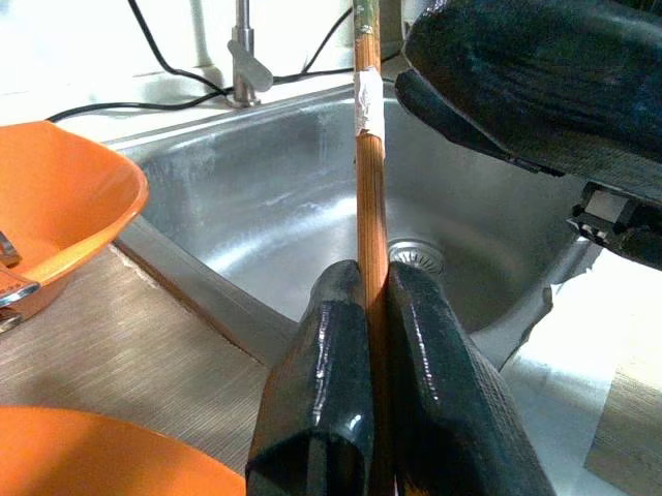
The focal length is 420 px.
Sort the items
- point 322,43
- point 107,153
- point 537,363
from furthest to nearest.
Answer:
1. point 322,43
2. point 107,153
3. point 537,363

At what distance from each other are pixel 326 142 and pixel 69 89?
309mm

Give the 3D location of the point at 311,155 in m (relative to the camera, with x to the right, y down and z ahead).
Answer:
(-0.034, -0.132, 0.584)

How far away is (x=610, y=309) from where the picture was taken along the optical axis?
248 millimetres

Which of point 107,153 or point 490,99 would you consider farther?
point 107,153

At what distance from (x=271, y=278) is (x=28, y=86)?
12.35 inches

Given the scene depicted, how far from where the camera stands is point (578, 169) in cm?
8.4

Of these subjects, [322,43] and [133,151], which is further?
[322,43]

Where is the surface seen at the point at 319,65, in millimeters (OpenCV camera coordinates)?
(-27, -291, 657)

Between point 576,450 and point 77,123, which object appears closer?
point 576,450

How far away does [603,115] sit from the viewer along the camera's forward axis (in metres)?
0.073

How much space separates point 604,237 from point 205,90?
500mm

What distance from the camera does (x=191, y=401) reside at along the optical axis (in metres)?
0.184

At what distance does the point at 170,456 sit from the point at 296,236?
455mm

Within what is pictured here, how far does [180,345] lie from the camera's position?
0.209m

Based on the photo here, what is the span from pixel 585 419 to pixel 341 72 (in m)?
0.619

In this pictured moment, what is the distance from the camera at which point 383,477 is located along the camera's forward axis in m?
0.069

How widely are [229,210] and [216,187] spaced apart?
1.51 inches

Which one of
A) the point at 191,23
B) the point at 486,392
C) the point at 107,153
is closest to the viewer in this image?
the point at 486,392

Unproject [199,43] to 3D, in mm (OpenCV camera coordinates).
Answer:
(-167, -252, 506)

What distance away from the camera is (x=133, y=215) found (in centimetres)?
20.6

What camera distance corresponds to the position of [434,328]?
0.068 meters

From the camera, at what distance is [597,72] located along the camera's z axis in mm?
71
